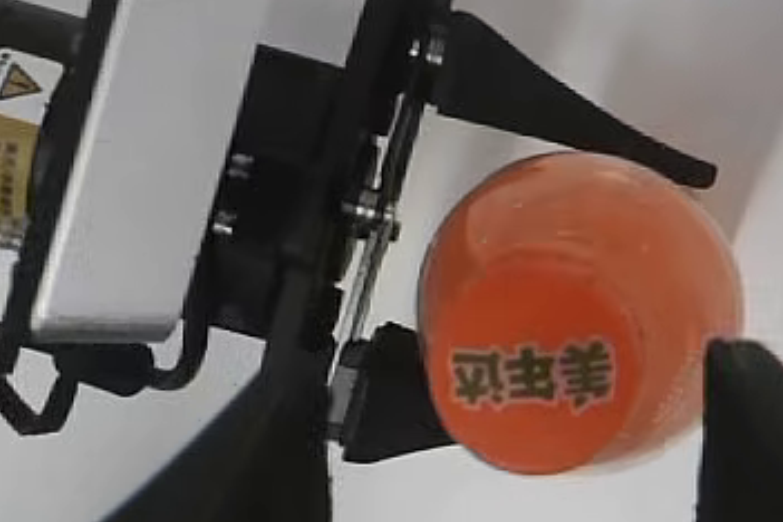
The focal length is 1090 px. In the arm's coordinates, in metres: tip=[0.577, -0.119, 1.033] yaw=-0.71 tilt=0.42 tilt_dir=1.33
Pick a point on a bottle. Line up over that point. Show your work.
Bottle: pixel (578, 286)
Where the gripper would land: (552, 379)
Error right in the image ≈ 0.004 m
Error up in the image ≈ 0.012 m
Image right, in the arm's axes = (cos(yaw), sin(yaw)) = (cos(-0.71), sin(-0.71)) = (0.758, -0.652)
Image up, in the arm's axes = (-sin(yaw), cos(yaw)) = (0.652, 0.758)
Move = error right × image right + error up × image up = 0.004 × (0.758, -0.652) + 0.012 × (0.652, 0.758) = (0.011, 0.006) m
Target = tip + move = (0.577, -0.119) + (0.011, 0.006) = (0.588, -0.113) m
Distance to move = √(0.011² + 0.006²) = 0.013 m
Lined up before moving (within 0.02 m)? 0.013 < 0.02, so yes
